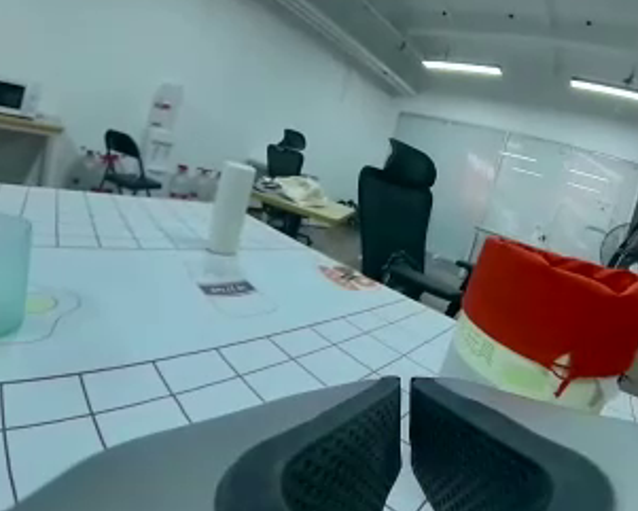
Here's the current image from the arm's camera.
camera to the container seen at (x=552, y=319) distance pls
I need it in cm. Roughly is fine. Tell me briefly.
The z-distance from the camera to the container seen at (x=552, y=319) is 20 centimeters.

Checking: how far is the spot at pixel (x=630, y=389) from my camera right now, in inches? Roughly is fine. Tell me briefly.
The spot at pixel (x=630, y=389) sits 65 inches from the camera.

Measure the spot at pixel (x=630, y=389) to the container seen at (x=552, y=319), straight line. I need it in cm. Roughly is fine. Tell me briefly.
From the spot at pixel (x=630, y=389) to the container seen at (x=552, y=319) it is 276 centimeters.

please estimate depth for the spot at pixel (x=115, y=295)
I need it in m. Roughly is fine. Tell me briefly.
Measured from the camera, the spot at pixel (x=115, y=295) is 0.40 meters away.

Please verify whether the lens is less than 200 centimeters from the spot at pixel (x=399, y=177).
Yep

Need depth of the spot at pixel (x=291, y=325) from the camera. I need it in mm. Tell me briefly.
The spot at pixel (x=291, y=325) appears at a camera distance of 449 millimeters.

